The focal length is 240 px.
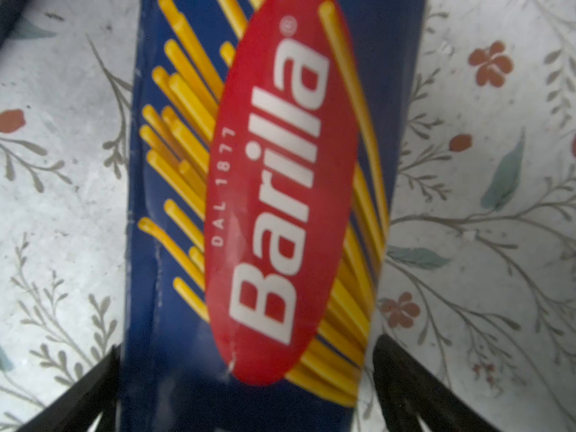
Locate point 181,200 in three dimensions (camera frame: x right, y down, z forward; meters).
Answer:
(-0.027, -0.004, 0.059)

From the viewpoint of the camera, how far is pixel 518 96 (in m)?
0.10

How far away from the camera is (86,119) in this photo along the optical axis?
8.0 cm

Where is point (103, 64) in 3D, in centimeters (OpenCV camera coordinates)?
(-6.7, -5.1, 7.9)

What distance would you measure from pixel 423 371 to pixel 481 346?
2.11 inches

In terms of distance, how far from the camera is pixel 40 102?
77 millimetres

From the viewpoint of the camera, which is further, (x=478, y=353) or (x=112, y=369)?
(x=478, y=353)

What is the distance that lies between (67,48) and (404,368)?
154 millimetres

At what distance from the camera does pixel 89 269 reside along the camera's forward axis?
3.36 inches

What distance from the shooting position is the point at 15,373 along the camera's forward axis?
0.09 meters

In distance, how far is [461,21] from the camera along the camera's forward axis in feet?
0.32

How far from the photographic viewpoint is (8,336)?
0.272ft

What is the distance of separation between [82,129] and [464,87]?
0.14 metres

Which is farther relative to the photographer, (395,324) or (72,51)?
(395,324)

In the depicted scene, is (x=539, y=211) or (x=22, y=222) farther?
(x=539, y=211)

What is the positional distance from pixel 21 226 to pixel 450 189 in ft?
0.55

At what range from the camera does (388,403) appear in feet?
0.30
